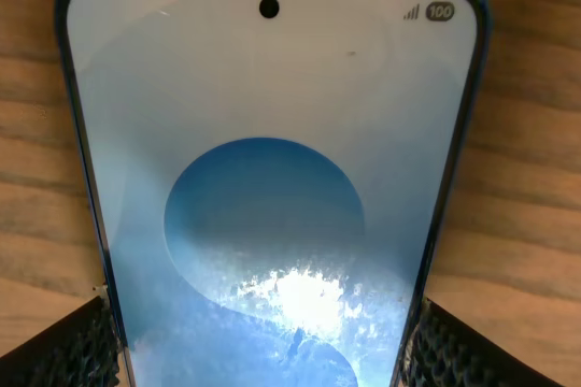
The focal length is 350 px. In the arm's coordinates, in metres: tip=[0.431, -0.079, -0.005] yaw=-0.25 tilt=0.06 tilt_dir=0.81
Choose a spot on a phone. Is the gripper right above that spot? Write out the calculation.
Phone: at (270, 111)
Going straight down, the gripper lands at: (264, 317)
Error right in the image ≈ 0.000 m
Error up in the image ≈ 0.057 m
Image right, in the arm's axes = (cos(yaw), sin(yaw)) = (cos(-0.25), sin(-0.25)) = (0.969, -0.247)
Image up, in the arm's axes = (-sin(yaw), cos(yaw)) = (0.247, 0.969)
Move = error right × image right + error up × image up = 0.000 × (0.969, -0.247) + 0.057 × (0.247, 0.969) = (0.014, 0.055) m
Goal = tip + move = (0.431, -0.079) + (0.014, 0.055) = (0.445, -0.024) m
Length of the move = √(0.014² + 0.055²) = 0.057 m
Lined up (within 0.02 m)? 0.057 ≥ 0.02, so no
